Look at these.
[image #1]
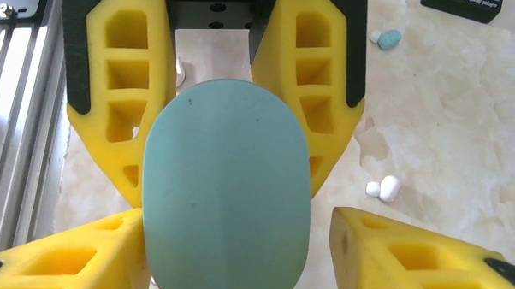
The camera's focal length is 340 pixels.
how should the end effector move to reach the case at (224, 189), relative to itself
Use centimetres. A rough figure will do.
0 cm left, 2 cm up and 1 cm back to get there.

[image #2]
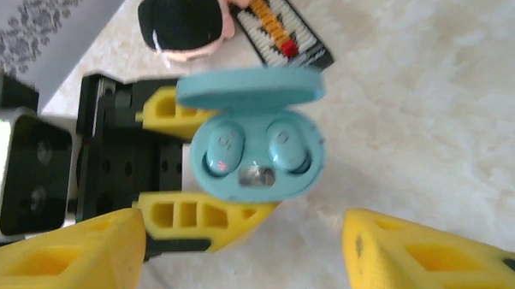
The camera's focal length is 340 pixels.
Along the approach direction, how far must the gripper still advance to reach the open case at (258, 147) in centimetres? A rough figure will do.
It's 5 cm.

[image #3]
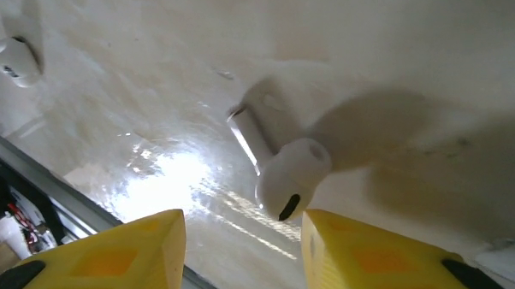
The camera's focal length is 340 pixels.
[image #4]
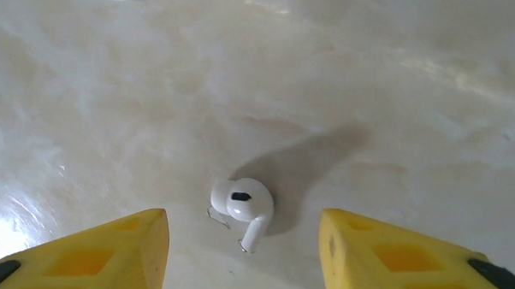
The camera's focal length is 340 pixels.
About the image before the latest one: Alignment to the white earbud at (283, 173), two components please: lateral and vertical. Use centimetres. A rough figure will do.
Jog 1 cm right and 2 cm up.

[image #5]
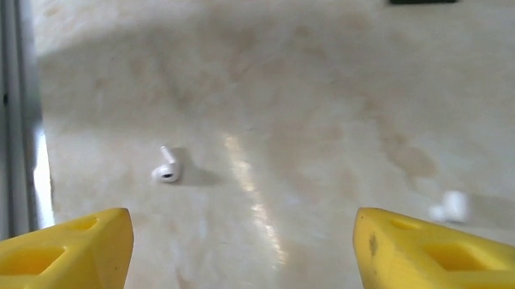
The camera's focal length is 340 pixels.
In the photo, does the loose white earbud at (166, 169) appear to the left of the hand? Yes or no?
Yes

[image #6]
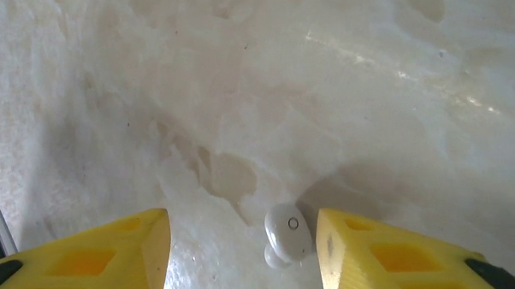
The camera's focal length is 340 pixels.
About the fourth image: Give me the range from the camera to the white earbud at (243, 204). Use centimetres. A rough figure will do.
Close to 12 cm.

